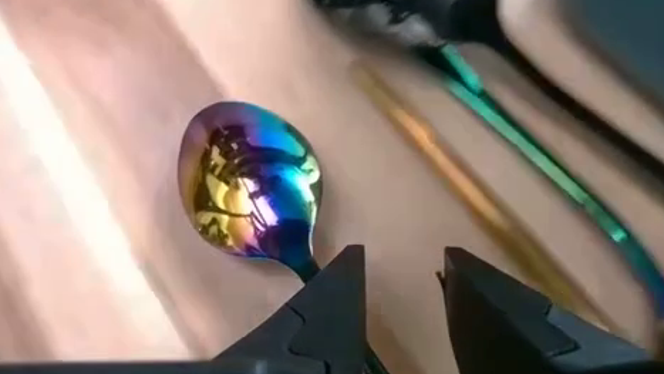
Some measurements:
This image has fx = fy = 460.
Estimate the true distance between point (215, 202) and point (522, 162). Answer: 8.1 centimeters.
Give the pixel coordinates of the gold handle. Answer: (457, 184)
Work out how far point (272, 276) is from the camera's viewpoint. Answer: 11.8 centimeters.
